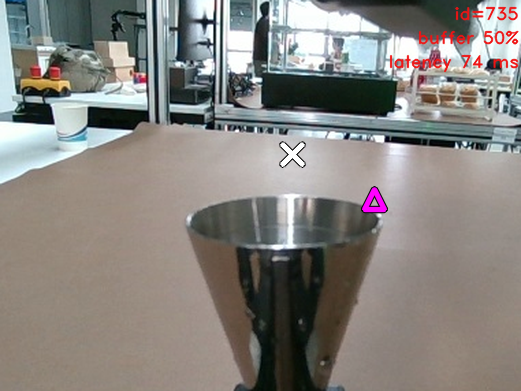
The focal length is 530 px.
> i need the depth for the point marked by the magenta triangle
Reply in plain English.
It's roughly 77.0 cm from the lens.
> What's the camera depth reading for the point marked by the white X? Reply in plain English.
That's 107.3 cm.
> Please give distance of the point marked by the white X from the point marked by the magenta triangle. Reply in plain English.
That's roughly 33.0 cm.
